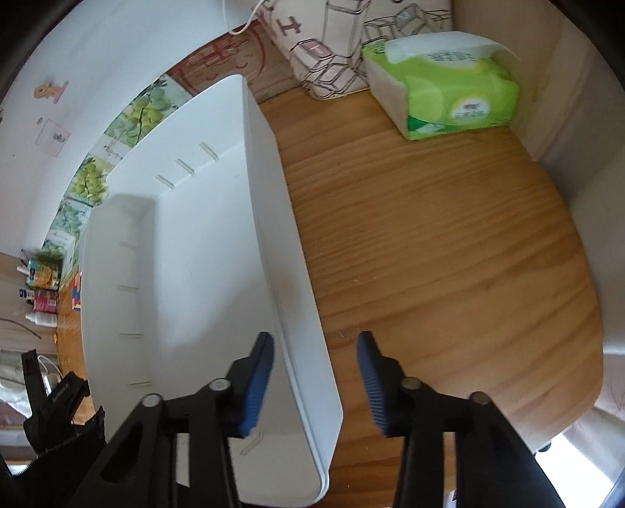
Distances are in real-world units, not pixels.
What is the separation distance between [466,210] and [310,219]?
0.141 metres

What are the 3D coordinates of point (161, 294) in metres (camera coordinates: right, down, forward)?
(-0.180, 0.025, 0.244)

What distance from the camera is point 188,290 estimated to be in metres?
0.232

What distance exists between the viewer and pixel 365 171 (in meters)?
0.208

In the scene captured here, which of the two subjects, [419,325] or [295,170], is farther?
[295,170]

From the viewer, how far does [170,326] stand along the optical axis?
0.760ft

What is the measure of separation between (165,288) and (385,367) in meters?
0.257

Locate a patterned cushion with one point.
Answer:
[332, 47]

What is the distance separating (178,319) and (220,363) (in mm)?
73

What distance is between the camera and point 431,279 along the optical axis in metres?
0.173

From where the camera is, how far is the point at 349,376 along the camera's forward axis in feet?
0.584

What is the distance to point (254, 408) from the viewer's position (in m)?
0.076

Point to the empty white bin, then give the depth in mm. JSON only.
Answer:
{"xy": [195, 234], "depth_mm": 245}

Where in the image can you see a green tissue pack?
(449, 81)

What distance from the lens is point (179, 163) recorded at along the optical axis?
24.2cm

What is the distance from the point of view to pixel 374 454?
6.12 inches

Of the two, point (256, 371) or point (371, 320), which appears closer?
point (256, 371)

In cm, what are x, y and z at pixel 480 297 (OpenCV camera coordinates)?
(13.1, 2.0, 15.7)

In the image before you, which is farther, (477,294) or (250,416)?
(477,294)

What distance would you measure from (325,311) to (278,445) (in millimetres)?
131
